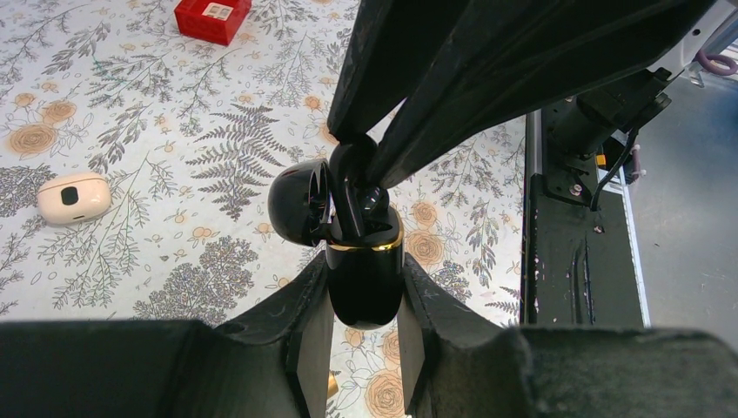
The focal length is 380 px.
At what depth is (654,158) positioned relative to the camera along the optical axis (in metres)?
0.53

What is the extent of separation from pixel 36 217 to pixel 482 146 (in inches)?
18.82

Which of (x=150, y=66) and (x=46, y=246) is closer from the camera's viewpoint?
(x=46, y=246)

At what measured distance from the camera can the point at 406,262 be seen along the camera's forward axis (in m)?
0.12

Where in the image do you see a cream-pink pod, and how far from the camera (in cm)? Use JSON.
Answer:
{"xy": [74, 198], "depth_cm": 32.7}

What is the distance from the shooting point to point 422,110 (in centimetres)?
7.8

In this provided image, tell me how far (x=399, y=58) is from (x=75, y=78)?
488mm

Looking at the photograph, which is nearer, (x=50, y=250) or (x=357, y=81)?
(x=357, y=81)

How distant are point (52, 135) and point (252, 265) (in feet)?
0.83

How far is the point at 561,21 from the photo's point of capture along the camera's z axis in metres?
0.07

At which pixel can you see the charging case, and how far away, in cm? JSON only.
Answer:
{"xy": [364, 261], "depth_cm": 9.9}

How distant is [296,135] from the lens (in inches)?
17.13

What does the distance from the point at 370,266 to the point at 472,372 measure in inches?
2.19

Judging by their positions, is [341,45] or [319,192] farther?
[341,45]

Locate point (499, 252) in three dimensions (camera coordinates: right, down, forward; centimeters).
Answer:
(13.9, 4.3, 40.5)

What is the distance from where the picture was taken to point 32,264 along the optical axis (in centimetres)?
31.6

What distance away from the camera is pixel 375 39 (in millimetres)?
81

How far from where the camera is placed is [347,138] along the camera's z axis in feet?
0.34

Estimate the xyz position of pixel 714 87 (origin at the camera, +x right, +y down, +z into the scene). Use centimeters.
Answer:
(60.0, -21.9, 64.8)
